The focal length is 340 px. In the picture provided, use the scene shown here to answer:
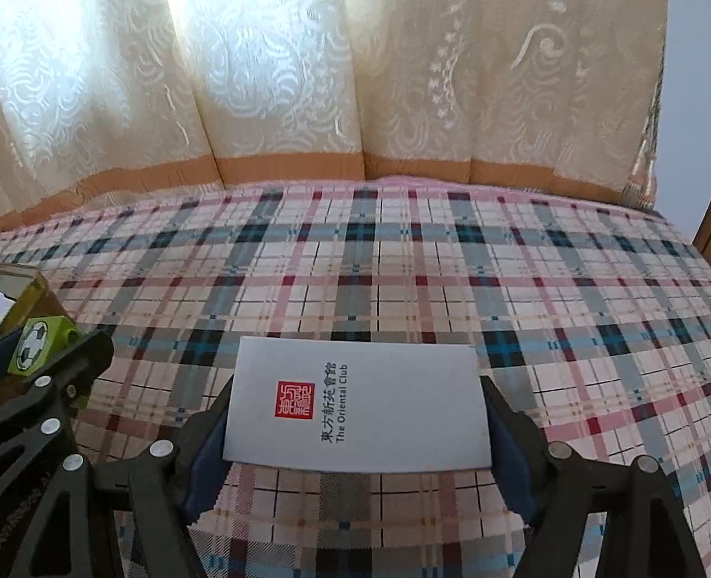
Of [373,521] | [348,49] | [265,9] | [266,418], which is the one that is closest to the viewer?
[266,418]

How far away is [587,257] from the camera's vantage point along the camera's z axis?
23.1 cm

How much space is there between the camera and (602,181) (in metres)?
0.292

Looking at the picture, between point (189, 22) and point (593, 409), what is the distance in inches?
15.82

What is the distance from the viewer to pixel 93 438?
127 millimetres

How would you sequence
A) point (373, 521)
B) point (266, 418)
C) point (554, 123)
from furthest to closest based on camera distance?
point (554, 123)
point (373, 521)
point (266, 418)

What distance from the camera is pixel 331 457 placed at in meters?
0.083

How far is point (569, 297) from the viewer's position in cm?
19.8

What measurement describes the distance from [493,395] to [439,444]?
2.3cm

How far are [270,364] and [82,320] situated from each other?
0.652 feet

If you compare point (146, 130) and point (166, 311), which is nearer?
point (166, 311)

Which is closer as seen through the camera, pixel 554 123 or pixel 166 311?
pixel 166 311

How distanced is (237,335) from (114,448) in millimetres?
97

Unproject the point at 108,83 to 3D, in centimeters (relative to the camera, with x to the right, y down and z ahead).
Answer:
(-25.0, -20.7, 22.3)

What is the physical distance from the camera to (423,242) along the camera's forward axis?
0.797 feet

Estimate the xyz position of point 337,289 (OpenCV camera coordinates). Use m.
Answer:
(-0.011, 0.000, 0.209)

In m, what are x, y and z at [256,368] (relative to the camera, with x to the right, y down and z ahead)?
(-0.030, 0.024, 0.097)

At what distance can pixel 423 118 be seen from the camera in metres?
0.269

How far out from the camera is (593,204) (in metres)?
0.295

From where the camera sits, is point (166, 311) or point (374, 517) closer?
point (374, 517)

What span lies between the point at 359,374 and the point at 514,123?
282mm

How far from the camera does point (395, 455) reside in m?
0.084

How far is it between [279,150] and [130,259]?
16.7cm
